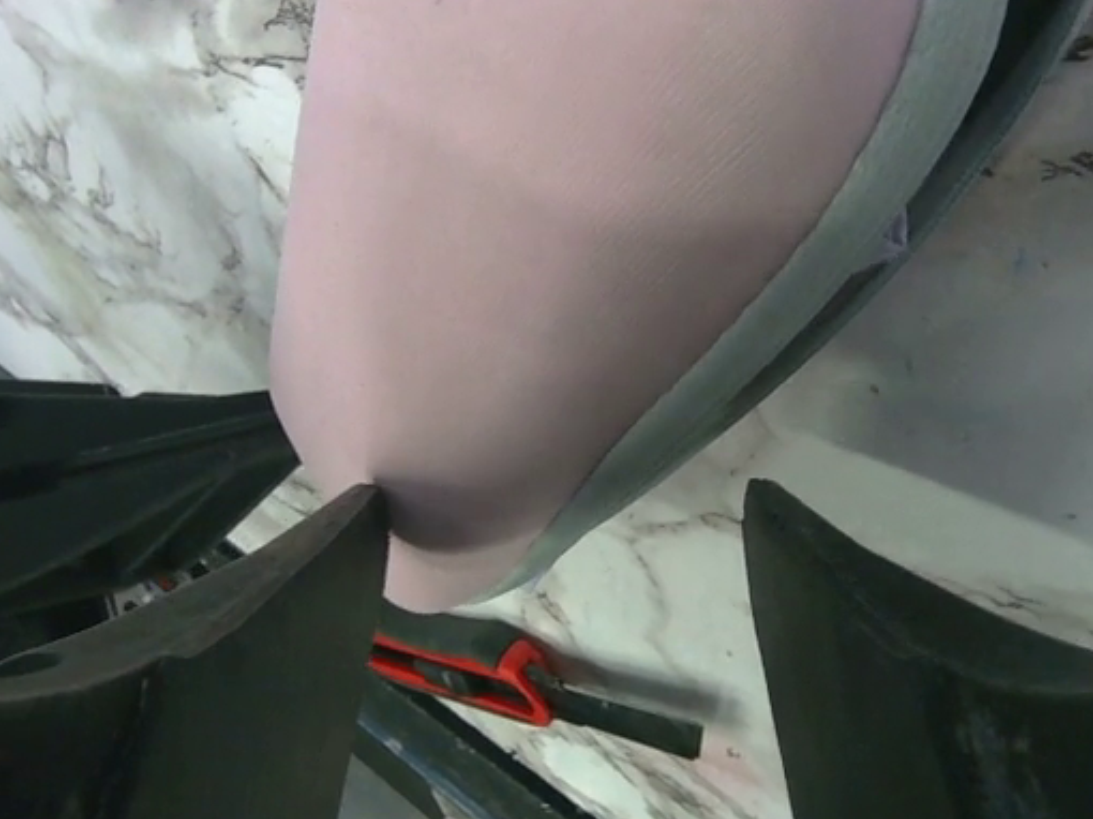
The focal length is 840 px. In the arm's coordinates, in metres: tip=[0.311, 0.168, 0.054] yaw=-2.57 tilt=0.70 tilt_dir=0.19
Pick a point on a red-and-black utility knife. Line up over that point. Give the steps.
Red-and-black utility knife: pixel (483, 663)
Going straight down, the gripper lands at: (567, 499)
Offset right in the picture ≈ -0.065 m
Offset up in the picture ≈ -0.133 m
Picture right, in the arm's axes = (cos(yaw), sin(yaw)) = (cos(-2.57), sin(-2.57)) = (-0.841, -0.541)
Picture up, in the arm's axes = (-sin(yaw), cos(yaw)) = (0.541, -0.841)
Move = offset right × picture right + offset up × picture up = -0.065 × (-0.841, -0.541) + (-0.133) × (0.541, -0.841) = (-0.017, 0.147) m
Goal = tip + move = (0.311, 0.168) + (-0.017, 0.147) = (0.294, 0.315) m
Length of the move = √((-0.017)² + 0.147²) = 0.148 m
Lined up before the move (within 0.02 m)? 0.148 ≥ 0.02, so no
